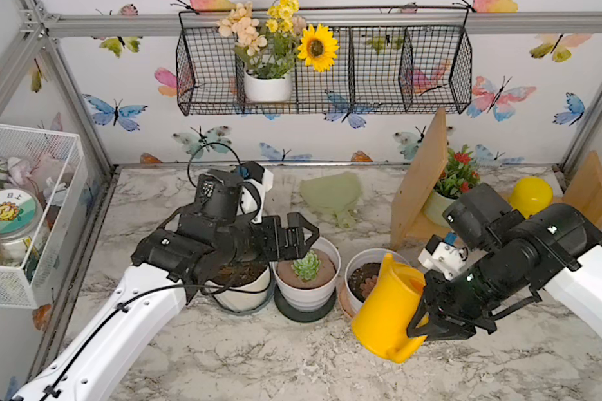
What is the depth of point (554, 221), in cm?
49.8
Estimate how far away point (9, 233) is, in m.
0.66
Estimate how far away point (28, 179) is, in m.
0.78
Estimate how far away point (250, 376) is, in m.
0.90
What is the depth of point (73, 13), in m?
0.94
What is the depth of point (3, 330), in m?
0.84
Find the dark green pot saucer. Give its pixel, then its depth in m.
(296, 315), 0.959 m
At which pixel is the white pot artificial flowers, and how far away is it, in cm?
(270, 38), 86.4 cm
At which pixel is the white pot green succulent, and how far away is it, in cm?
(309, 283), 92.1 cm
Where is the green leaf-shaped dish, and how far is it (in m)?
(338, 194), 1.189 m
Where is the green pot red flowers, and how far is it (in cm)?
(461, 172), 95.8 cm
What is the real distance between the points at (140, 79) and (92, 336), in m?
0.75
